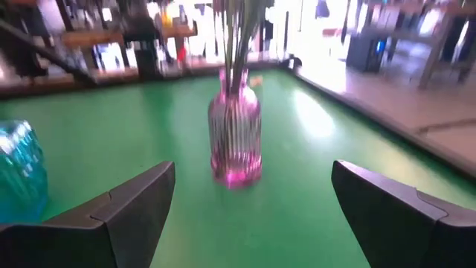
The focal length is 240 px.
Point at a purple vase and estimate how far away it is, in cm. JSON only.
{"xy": [233, 108], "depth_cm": 26.0}
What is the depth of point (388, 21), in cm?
305.6
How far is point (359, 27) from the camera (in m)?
3.384
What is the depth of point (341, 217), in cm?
24.5
